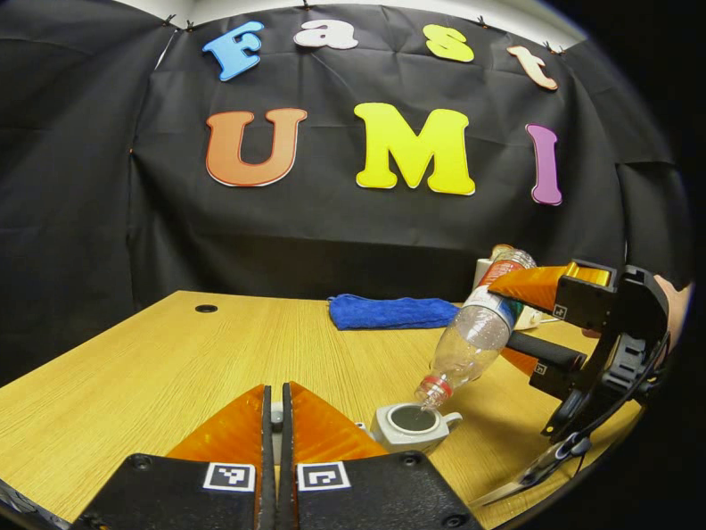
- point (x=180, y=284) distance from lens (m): 0.73
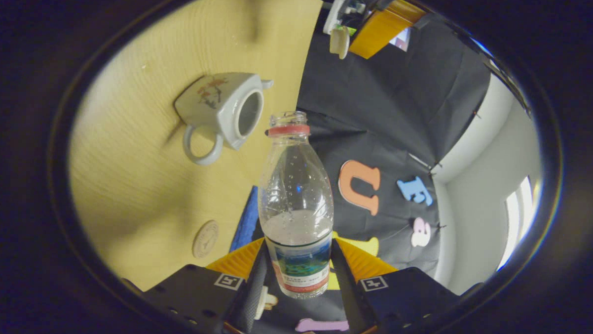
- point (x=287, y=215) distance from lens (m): 0.10
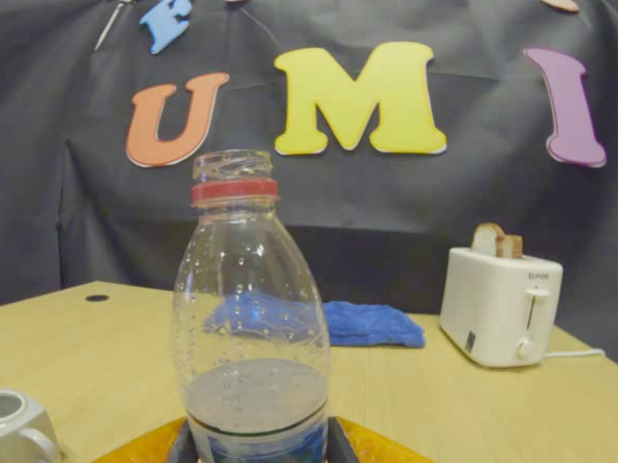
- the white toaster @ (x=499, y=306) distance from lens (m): 0.36
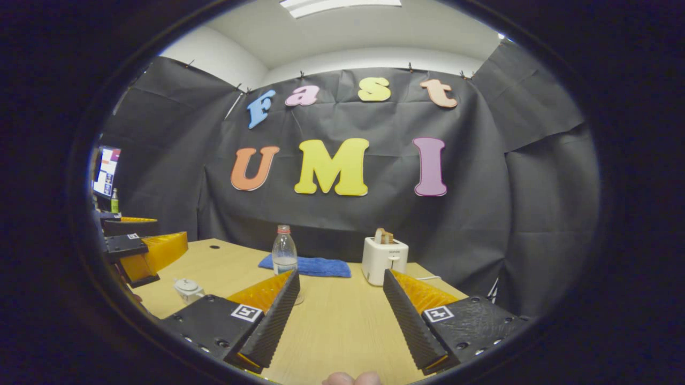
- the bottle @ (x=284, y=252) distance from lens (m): 0.36
